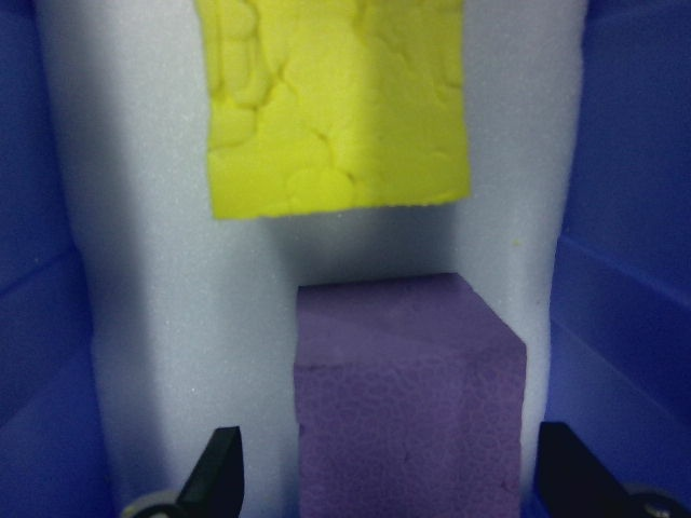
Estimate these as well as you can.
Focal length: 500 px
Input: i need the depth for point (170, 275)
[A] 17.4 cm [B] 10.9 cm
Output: A
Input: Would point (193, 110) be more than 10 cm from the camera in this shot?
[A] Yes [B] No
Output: A
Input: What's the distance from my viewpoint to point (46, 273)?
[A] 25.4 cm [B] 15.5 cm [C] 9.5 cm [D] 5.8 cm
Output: B
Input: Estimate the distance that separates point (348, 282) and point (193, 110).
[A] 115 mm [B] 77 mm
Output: B
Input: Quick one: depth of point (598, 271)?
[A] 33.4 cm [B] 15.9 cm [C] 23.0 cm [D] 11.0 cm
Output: B
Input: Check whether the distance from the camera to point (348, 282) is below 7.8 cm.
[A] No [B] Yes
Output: A
